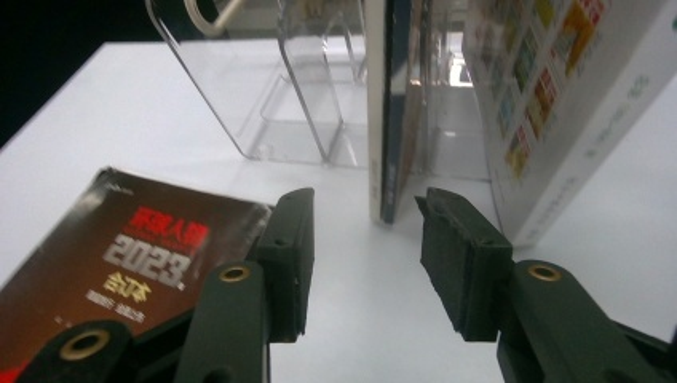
Depth check: which is nearer the camera, point (422, 177) or point (564, 197)?
=> Point (564, 197)
Along the viewing direction, how far away is point (203, 192)? Round it.
=> 0.29 m
Could you estimate how far the upright book at (388, 112) is from the camera? Round it.
=> 0.15 m
Between point (280, 248) and point (535, 18), which is nearer the lens?
=> Point (280, 248)
Distance of the upright book at (388, 112) relative to point (564, 197)? Round it.
=> 0.09 m
Depth-wise, point (601, 86) or point (347, 110): which comes first?
=> Point (601, 86)
